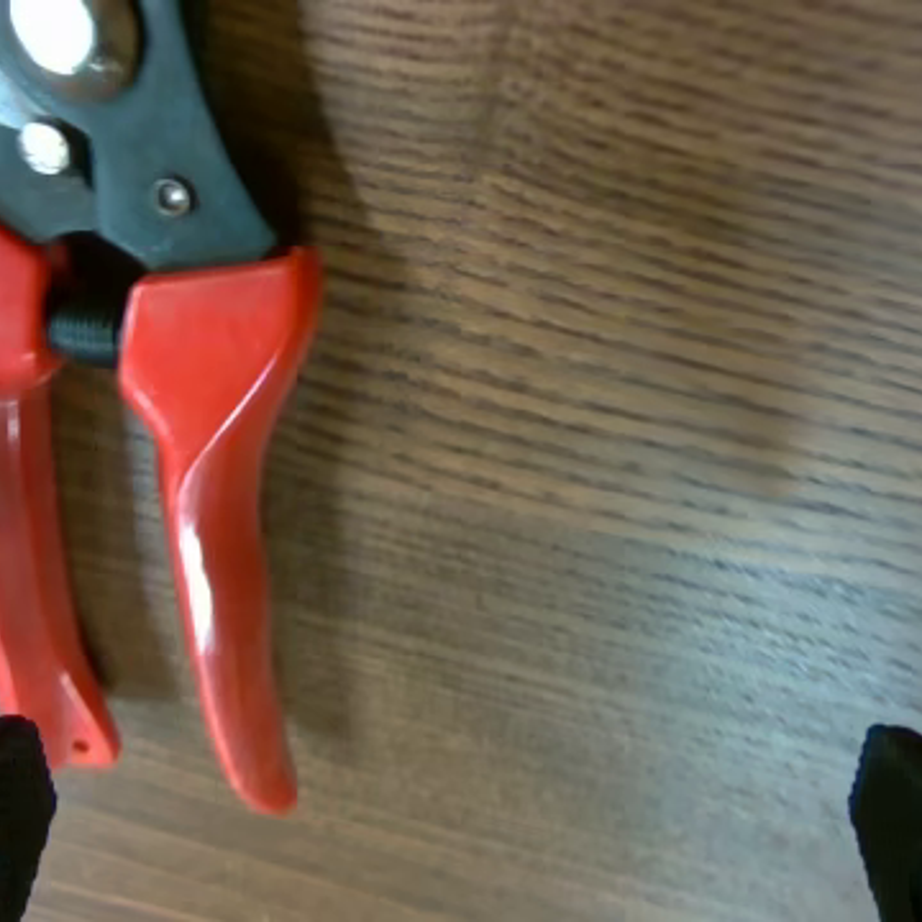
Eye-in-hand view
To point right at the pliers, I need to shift 4.5 cm to the left and 5.2 cm up.
